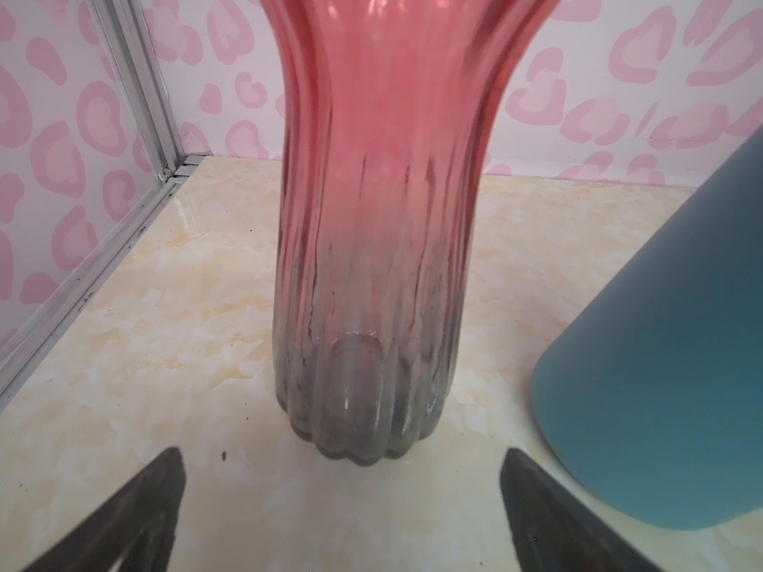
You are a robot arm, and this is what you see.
If this photo were printed on clear film and viewed from the front, would the teal tapered vase at 693,342 be on the left or right of the aluminium rail at 36,317?
(A) left
(B) right
-> B
If the gripper shifted slightly right, as seen from its camera, would its distance to the aluminium rail at 36,317 become larger or smaller?
(A) larger
(B) smaller
-> A
If you kept only the pixel columns with index above width / 2, would the teal tapered vase at 693,342 still be visible?
(A) no
(B) yes
-> B
Would the aluminium rail at 36,317 need a longer hook than the teal tapered vase at 693,342 to pull it in to the camera?
(A) yes
(B) no
-> A
